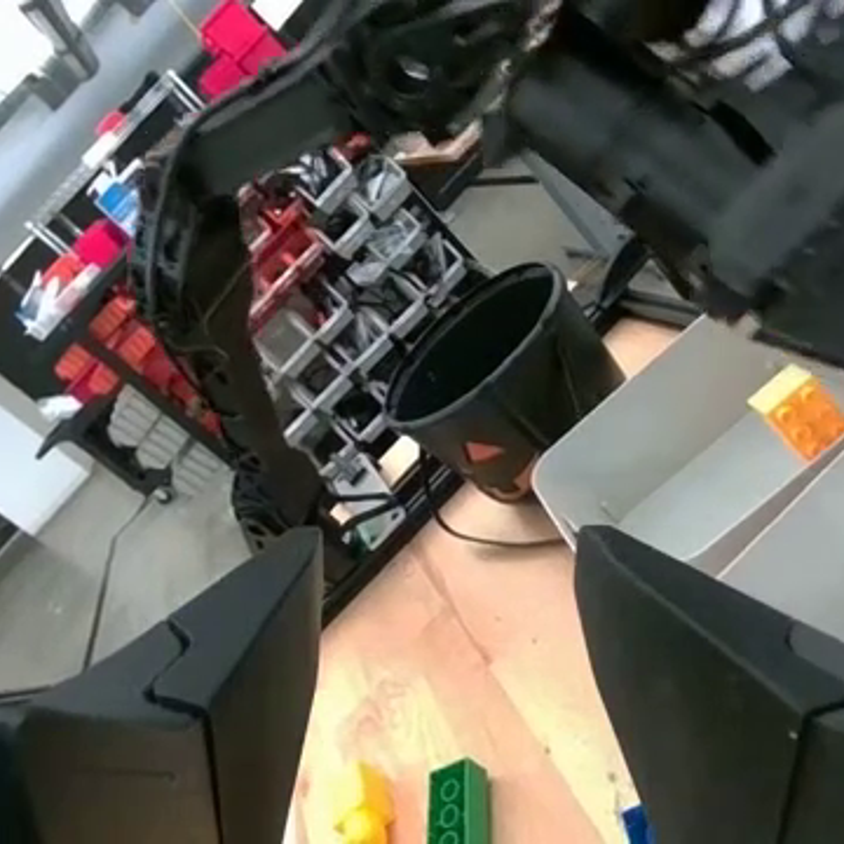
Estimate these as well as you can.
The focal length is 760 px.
Please say if the green block at (455, 784) is on the left or right of the tool.
right
In this wrist-cam shot, should you move up or down to point straight at the green block at (455, 784)?
down
The green block at (455, 784) — how far ahead of the fingertips along the approach axis?
25.8 cm
